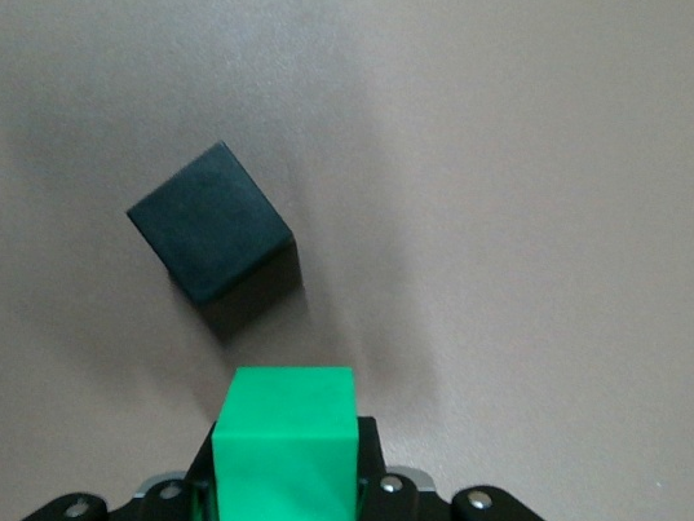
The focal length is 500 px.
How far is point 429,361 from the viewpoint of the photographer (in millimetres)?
178

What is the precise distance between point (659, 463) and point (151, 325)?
7.42 inches

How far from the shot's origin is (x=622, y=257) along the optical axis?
0.597 ft

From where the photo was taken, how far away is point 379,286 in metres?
0.177

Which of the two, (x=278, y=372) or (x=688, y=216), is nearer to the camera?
(x=278, y=372)

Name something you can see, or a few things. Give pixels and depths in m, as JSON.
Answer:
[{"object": "black cube", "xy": [212, 221], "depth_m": 0.141}, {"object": "green cube", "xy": [286, 458], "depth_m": 0.119}]

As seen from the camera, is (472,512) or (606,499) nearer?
(472,512)

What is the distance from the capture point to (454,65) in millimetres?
180

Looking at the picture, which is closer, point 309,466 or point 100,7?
point 309,466

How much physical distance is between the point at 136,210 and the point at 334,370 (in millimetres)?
75

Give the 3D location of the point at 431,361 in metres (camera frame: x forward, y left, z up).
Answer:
(0.178, -0.030, -0.036)

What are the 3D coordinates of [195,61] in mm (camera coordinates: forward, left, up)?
(174, 53, 70)

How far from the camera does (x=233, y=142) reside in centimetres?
17.4

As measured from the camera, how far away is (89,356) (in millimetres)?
170

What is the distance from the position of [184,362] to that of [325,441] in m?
0.075

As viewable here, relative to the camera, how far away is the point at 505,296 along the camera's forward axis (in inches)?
7.07

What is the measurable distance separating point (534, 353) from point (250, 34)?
15.2 cm

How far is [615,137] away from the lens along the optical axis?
0.183 meters
